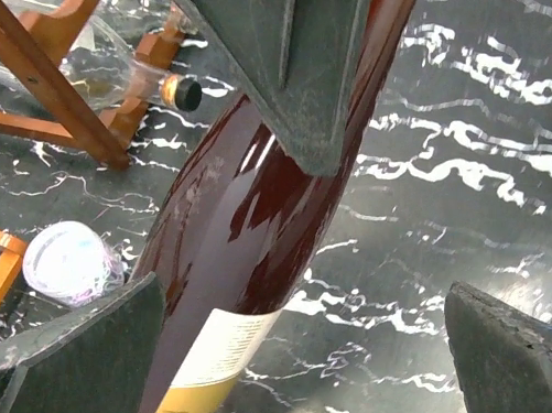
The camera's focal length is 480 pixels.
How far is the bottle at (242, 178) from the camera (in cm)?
20.1
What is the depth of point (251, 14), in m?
0.15
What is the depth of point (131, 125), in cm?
46.0
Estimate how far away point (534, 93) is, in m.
0.43
